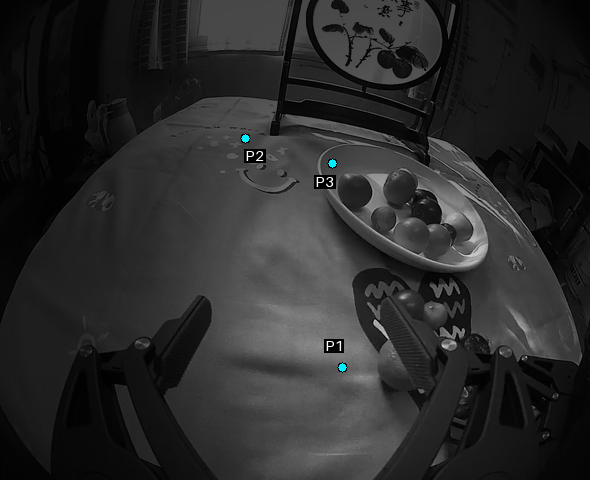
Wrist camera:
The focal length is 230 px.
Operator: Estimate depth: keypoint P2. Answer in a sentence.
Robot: It's roughly 34.8 centimeters from the lens.
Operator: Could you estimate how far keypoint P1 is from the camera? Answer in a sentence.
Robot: It's about 13.7 centimeters away.
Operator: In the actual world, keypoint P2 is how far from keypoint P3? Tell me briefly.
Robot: roughly 15.6 centimeters
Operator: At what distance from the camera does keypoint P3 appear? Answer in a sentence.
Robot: The camera is 29.9 centimeters from keypoint P3.
